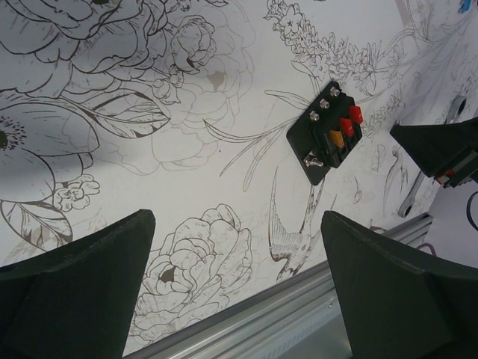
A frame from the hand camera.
Prompt: Is the thin red fuse at (x=346, y=123) less than 390 mm from where the fingers end?
Response: yes

Prompt: Figure out whether the yellow fuse at (x=336, y=134) lies left or right of the hand.
Response: right

Prompt: What is the projected distance from the fingertips to the yellow fuse at (x=336, y=134) along the approach direction, in mm?
Response: ~112 mm

Prompt: Tell me whether the jaws would still fall short of the floral table cover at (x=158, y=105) once pushed 130 mm along their axis.
Response: no

Prompt: How far does the floral table cover sit to either side of the jaws, in mm?
Response: left by 42 mm

